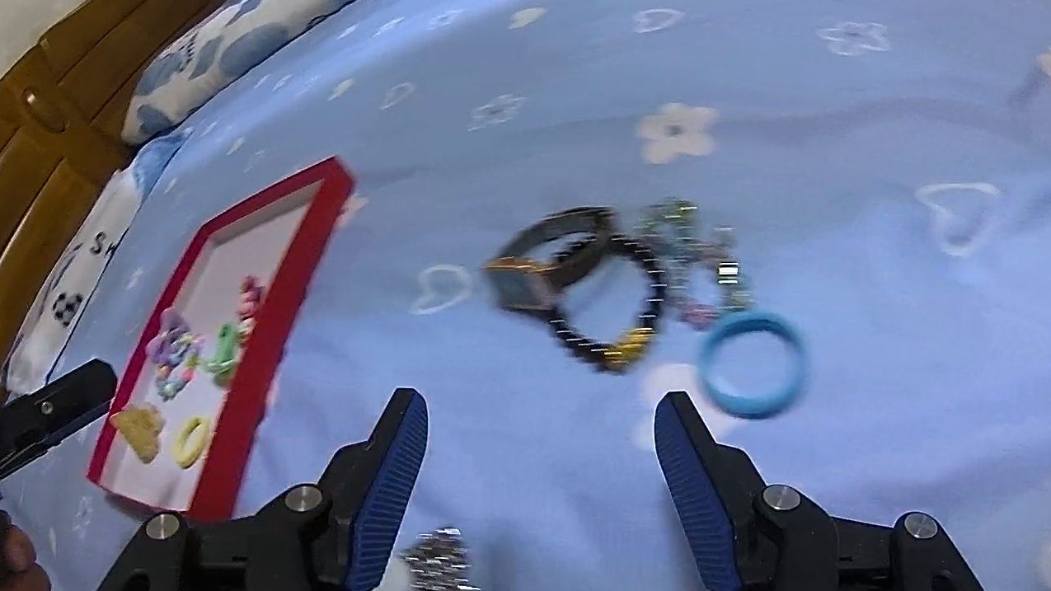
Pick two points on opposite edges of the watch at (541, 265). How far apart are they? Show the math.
Real size ~ 6.4 cm
Endpoints: (501, 304), (601, 208)
Size in the image = sqrt((601 - 501)**2 + (304 - 208)**2) = 139 px
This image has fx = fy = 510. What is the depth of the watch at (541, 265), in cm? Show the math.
Depth = focal length * real size / size in the image = 510 * 6.4 / 139 = 23.5 cm
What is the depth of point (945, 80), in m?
0.186
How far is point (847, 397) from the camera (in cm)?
13.4
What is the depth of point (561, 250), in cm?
23.7
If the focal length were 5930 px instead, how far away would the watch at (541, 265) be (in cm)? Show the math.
Depth = focal length * real size / size in the image = 5930 * 6.4 / 139 = 273.0 cm
